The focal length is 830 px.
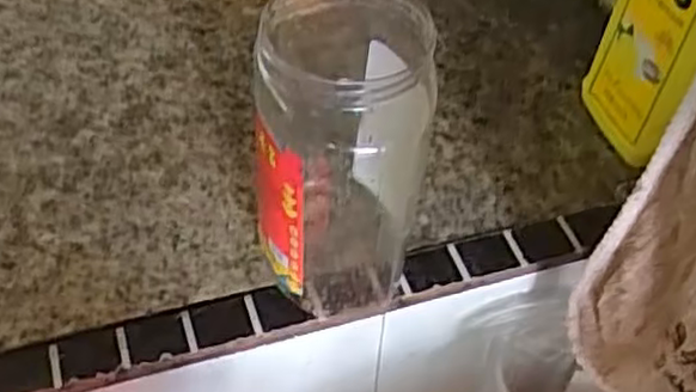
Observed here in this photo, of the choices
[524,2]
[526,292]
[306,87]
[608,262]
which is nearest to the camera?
[306,87]

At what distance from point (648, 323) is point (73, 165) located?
38.0cm

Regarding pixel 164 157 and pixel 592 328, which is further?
pixel 164 157

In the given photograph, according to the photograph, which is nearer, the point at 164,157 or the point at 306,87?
the point at 306,87

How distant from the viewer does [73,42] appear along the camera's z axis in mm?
639

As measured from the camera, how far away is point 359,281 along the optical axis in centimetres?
48.8

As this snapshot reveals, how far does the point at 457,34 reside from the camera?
27.01 inches

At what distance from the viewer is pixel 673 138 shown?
390 mm

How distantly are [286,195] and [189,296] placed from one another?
0.121 metres

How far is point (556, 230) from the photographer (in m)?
0.551

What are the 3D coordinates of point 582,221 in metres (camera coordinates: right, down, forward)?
(0.157, 0.018, 0.562)

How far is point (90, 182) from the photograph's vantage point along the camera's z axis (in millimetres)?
556

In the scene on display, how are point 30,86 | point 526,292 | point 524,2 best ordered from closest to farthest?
point 526,292 < point 30,86 < point 524,2

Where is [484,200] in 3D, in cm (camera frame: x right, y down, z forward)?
(9.2, 0.3, 56.5)

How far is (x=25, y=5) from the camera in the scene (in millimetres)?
674

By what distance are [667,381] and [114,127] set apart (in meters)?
0.396

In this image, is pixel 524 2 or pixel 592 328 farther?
pixel 524 2

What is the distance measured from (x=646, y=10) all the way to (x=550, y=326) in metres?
0.218

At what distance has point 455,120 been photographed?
24.05 inches

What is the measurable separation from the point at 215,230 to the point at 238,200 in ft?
0.093

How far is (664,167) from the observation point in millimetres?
402

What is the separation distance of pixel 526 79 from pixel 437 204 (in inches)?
5.69

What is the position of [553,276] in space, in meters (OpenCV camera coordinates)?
(0.134, 0.053, 0.548)
